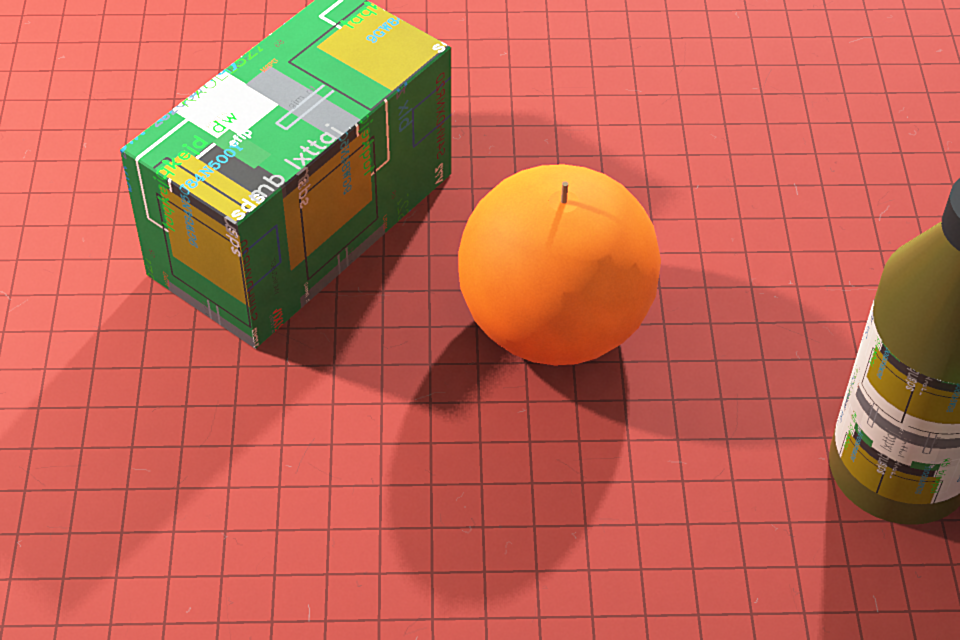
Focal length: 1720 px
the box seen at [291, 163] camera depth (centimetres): 68.5
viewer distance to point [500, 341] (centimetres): 69.7
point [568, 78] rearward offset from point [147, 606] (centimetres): 18.3
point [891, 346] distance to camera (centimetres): 61.1
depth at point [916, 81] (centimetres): 83.5
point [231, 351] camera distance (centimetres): 72.6
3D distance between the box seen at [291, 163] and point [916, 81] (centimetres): 32.8
